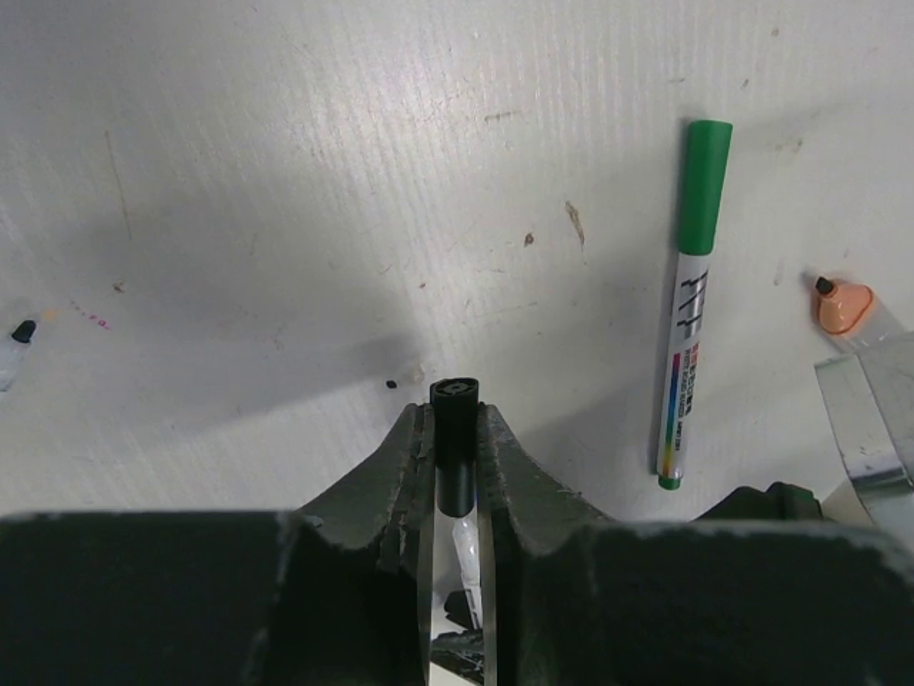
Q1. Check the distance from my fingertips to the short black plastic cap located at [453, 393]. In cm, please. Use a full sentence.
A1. From the end effector fingertips to the short black plastic cap located at [453, 393] it is 1.8 cm.

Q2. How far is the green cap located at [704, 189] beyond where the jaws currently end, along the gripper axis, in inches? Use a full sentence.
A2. The approach depth from the fingertips to the green cap located at [704, 189] is about 2.7 in.

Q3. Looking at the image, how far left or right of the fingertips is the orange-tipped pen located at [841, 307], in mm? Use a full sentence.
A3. To line the gripper up with the orange-tipped pen located at [841, 307], it needs to move 150 mm to the right.

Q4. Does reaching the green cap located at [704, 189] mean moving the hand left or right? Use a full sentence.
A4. The side of the gripper that the green cap located at [704, 189] is on is the right.

